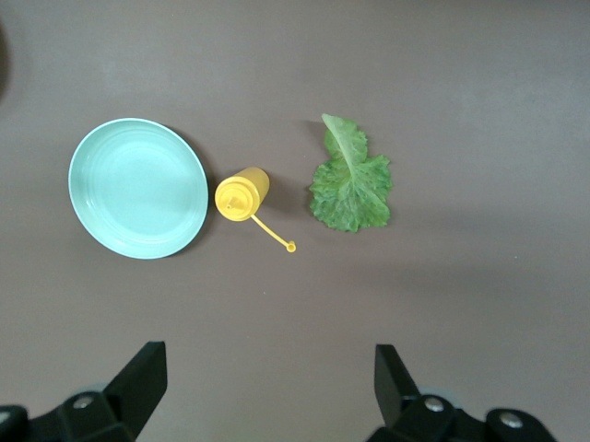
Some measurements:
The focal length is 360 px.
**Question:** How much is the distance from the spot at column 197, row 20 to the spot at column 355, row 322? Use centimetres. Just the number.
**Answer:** 48.8

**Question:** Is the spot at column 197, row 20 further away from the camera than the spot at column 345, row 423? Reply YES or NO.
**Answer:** NO

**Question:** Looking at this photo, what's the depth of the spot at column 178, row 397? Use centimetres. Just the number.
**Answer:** 61.0

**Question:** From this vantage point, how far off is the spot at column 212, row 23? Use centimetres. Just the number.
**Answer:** 46.3

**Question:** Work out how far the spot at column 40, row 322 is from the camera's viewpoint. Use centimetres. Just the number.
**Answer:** 58.3

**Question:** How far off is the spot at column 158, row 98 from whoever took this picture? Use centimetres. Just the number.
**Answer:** 48.9

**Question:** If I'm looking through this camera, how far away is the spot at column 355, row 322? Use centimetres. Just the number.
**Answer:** 56.2

